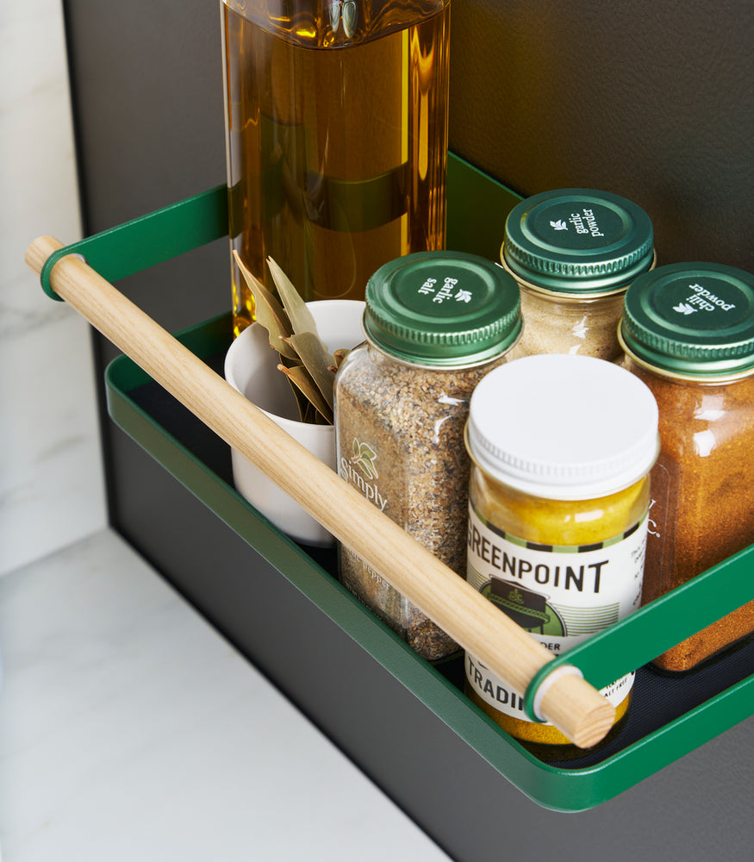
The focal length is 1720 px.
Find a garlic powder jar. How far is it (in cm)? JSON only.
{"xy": [575, 268], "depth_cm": 50.0}
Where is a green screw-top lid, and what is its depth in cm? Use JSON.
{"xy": [443, 309], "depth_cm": 49.0}
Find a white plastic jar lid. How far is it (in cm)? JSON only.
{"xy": [563, 426], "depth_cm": 46.7}
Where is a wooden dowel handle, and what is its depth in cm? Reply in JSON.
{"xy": [327, 500], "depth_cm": 47.8}
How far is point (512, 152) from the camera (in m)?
0.62
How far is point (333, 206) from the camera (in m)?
0.58
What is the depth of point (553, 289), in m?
0.51
